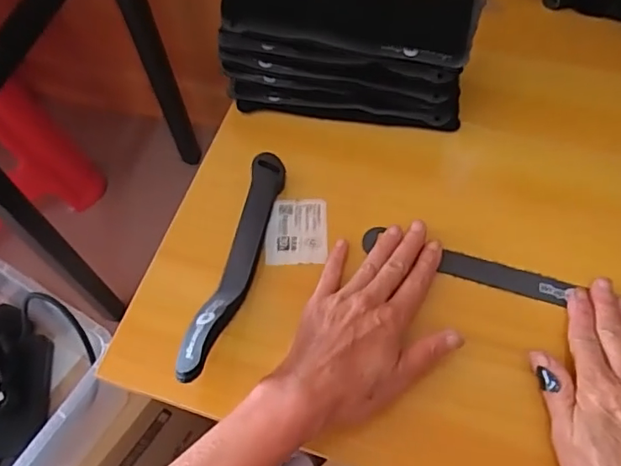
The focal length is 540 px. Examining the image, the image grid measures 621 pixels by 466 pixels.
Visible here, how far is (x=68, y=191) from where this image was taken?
1.03 m

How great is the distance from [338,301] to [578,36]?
1.254 ft

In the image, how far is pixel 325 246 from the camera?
1.407 ft

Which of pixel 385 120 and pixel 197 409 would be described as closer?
pixel 197 409

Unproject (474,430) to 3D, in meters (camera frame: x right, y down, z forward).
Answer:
(0.112, 0.134, 0.371)

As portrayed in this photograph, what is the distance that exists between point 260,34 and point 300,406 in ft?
0.97

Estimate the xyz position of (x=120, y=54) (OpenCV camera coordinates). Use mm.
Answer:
(-402, -377, 1136)

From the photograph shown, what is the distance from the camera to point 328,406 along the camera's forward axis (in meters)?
0.32

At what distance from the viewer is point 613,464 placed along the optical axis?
1.018 ft

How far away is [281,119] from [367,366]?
0.809 ft

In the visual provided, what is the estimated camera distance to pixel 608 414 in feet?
1.07

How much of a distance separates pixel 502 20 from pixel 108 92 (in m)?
0.88

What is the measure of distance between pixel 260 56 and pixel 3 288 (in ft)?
1.42

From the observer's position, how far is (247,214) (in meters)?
0.42

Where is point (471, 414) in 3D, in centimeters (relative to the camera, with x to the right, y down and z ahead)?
(11.1, 12.5, 37.6)

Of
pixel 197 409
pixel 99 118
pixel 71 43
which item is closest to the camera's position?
pixel 197 409

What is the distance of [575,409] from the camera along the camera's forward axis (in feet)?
1.10

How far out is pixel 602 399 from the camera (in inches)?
13.00

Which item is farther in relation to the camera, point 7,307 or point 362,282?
point 7,307

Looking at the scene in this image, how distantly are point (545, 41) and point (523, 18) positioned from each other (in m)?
0.03

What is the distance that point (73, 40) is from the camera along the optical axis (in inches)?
41.40

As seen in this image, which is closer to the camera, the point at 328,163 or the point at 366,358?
the point at 366,358

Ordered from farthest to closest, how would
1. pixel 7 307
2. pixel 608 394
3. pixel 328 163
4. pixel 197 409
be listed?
1. pixel 7 307
2. pixel 328 163
3. pixel 197 409
4. pixel 608 394
